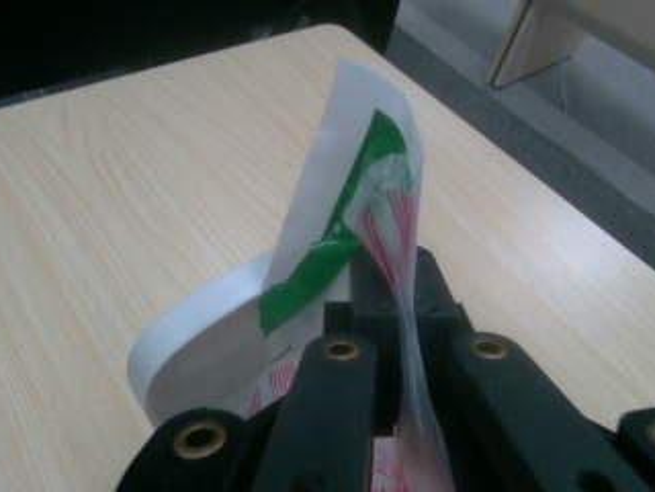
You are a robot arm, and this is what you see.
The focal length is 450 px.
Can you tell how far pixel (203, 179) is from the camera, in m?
0.383 m
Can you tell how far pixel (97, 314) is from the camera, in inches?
11.9 in
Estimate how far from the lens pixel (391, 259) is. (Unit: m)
0.092 m
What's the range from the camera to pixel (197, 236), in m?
0.348 m
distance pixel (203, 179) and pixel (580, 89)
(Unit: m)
1.728 m
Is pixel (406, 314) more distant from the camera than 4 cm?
yes
